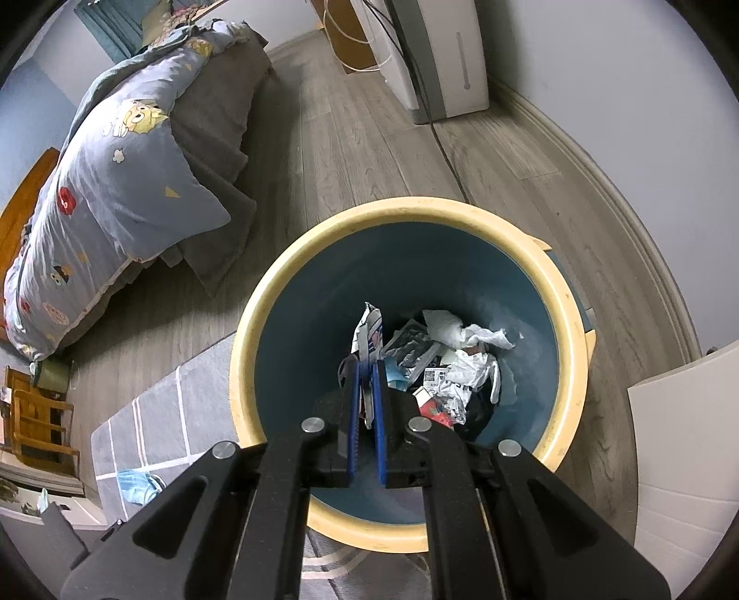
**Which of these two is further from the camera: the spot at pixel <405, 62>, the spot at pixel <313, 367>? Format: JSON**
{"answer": "spot at pixel <405, 62>"}

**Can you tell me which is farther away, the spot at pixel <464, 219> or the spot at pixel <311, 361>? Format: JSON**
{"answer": "spot at pixel <311, 361>"}

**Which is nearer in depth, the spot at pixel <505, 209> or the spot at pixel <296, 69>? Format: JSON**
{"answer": "spot at pixel <505, 209>"}

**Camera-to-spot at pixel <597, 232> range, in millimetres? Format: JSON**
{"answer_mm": 398}

